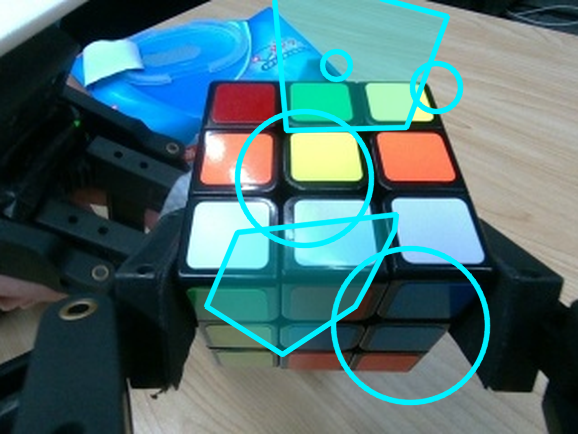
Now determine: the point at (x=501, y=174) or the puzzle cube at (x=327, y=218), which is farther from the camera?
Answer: The point at (x=501, y=174).
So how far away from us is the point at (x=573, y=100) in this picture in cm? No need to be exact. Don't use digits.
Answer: Thirty-two centimetres.
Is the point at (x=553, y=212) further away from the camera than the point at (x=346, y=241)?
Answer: Yep.
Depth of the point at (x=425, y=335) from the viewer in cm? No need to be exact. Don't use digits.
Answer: Nine centimetres.
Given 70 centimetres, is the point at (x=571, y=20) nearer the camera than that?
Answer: Nope.
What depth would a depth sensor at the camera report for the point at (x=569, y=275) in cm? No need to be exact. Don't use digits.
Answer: Twenty-two centimetres.
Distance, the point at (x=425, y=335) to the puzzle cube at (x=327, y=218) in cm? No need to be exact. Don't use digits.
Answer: Four centimetres.
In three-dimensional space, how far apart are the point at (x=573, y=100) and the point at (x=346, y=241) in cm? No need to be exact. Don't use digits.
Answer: Thirty-five centimetres.
